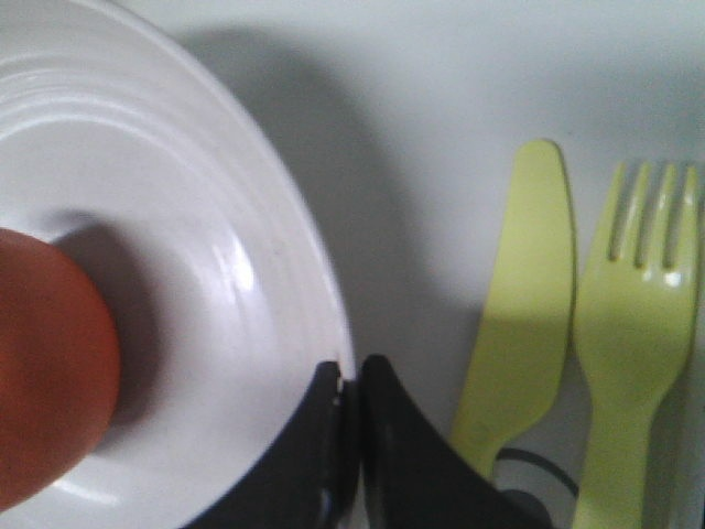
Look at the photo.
The depth gap between the point at 263,224 and the farther point at 84,258 is twenty-four millimetres.
Along the camera's viewing axis, the point at 532,356 is one hundred thirty-five millimetres out.
The distance from the camera to the point at 696,166 is one hundred twenty-eight millimetres.
The point at 596,368 lies at roughly one hundred twenty-eight millimetres from the camera.
Relative to the camera, the point at 288,247 sits at a depth of one hundred thirty-seven millimetres.
Measured point to point, the point at 149,78 and the point at 696,166 are one hundred thirty-three millimetres apart.
